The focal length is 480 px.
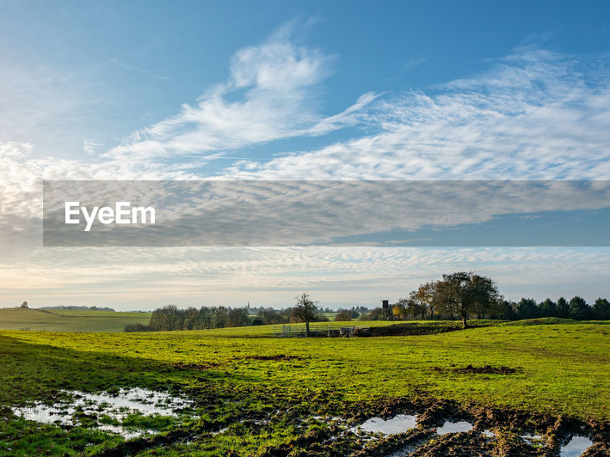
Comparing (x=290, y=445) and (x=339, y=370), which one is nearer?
(x=290, y=445)

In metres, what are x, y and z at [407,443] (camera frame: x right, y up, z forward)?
(2.80, -6.35, 15.38)

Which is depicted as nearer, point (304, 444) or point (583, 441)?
point (304, 444)

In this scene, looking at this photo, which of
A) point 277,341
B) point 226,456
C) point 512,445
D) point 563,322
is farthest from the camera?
point 563,322

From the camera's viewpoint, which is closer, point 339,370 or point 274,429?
point 274,429

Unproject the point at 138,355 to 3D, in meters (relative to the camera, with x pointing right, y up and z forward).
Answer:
(-14.05, -10.58, 38.41)

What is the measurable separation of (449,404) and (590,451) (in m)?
6.09

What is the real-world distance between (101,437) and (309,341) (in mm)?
53948

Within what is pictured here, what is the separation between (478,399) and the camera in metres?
22.2

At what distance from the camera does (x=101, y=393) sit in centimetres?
2055

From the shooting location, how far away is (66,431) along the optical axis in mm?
13780

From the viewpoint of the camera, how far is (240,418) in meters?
17.0

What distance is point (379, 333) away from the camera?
266ft

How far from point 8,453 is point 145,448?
11.7 ft

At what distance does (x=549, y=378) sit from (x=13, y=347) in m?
38.6

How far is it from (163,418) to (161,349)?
31.9m

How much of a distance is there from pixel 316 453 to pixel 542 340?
163ft

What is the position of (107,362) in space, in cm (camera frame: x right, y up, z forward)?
(-1392, -941, 3198)

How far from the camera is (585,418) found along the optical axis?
19321 millimetres

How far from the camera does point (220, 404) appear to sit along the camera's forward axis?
1941cm

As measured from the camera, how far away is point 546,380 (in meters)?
28.2

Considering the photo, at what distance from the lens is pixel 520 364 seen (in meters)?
36.0

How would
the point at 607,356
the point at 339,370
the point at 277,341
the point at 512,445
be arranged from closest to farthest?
the point at 512,445 < the point at 339,370 < the point at 607,356 < the point at 277,341
